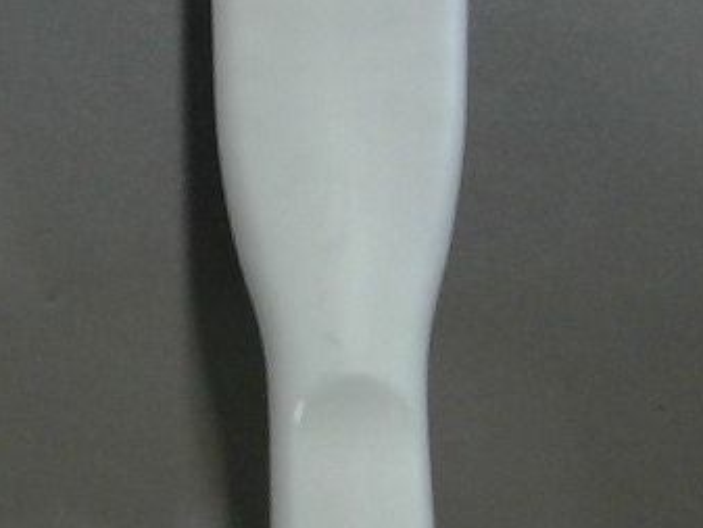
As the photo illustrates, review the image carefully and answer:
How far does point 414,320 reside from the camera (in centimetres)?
17.5

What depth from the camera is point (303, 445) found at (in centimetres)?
16.7

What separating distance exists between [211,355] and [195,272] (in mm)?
18

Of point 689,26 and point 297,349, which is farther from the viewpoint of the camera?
point 689,26

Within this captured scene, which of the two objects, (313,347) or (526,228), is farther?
(526,228)

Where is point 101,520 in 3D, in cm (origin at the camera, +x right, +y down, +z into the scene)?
(-5.3, 5.5, 20.6)

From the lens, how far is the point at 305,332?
0.169 meters

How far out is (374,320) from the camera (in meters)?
0.170

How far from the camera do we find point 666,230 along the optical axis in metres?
0.212

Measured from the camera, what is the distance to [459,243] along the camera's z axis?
0.208 meters

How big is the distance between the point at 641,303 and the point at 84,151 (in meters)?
0.122

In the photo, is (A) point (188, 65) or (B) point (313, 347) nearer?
(B) point (313, 347)

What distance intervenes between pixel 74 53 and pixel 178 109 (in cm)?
2.5

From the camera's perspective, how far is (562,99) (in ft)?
0.681

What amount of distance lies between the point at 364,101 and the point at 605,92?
6.4 centimetres

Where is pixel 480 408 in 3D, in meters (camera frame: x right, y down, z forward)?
(0.027, 0.030, 0.211)

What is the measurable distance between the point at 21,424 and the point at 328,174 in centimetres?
8.9

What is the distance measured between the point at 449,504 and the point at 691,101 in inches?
3.91

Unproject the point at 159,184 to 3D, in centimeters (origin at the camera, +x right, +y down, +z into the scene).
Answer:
(-4.1, -1.7, 20.1)

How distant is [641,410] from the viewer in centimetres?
21.4

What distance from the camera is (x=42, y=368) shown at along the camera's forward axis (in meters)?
0.202
